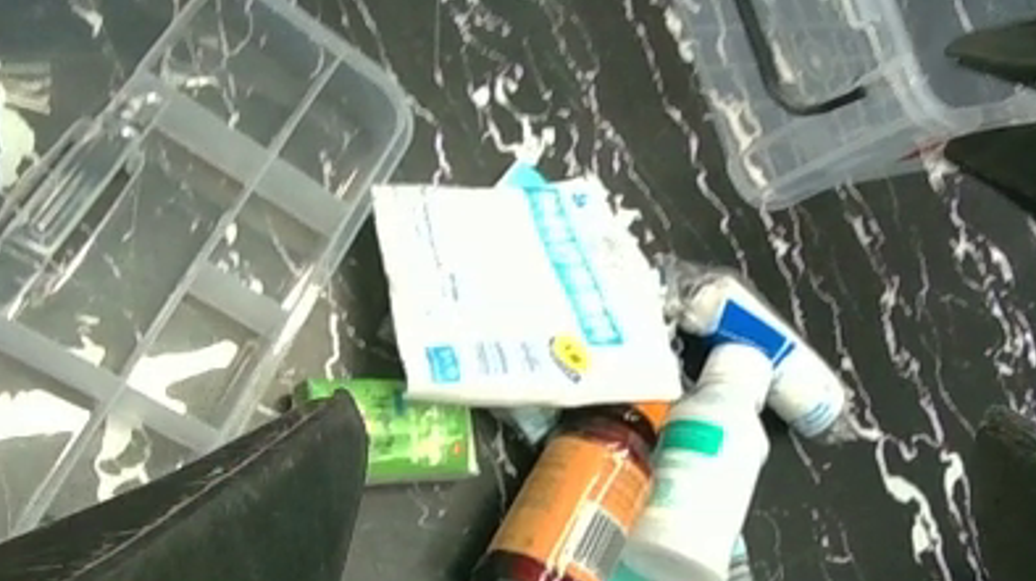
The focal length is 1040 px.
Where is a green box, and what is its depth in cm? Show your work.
Position in the image: (419, 440)
Edges: (386, 379), (386, 482)
Apparent size = 482 - 379 = 103 px
Real size ≈ 3.5 cm
Depth = focal length × real size / apparent size = 1040 × 3.5 / 103 = 35.3 cm
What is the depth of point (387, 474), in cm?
34.7
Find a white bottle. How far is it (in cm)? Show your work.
Position in the image: (711, 448)
Edges: (658, 450), (756, 482)
Apparent size = √((756 - 658)² + (482 - 450)²) = 103 px
Real size ≈ 4.1 cm
Depth = focal length × real size / apparent size = 1040 × 4.1 / 103 = 41.4 cm
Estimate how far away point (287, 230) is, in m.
0.36
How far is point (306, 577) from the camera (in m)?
0.13
